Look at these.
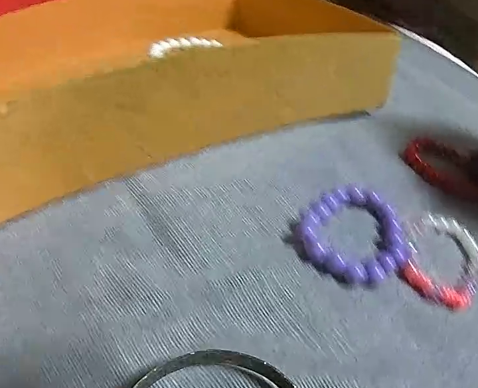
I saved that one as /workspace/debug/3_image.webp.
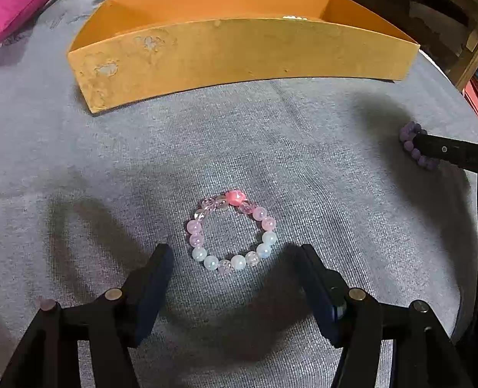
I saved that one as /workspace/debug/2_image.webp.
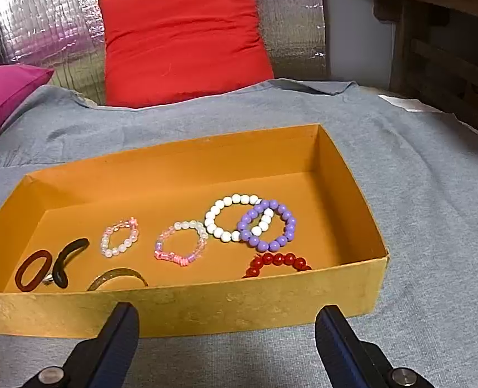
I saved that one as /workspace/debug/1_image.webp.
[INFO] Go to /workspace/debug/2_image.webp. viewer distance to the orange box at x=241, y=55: 6 inches
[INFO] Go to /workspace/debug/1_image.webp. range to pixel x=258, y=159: 15 inches
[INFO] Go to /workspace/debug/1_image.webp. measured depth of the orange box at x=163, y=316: 9 inches
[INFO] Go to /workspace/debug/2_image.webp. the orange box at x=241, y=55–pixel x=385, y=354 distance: 9 inches
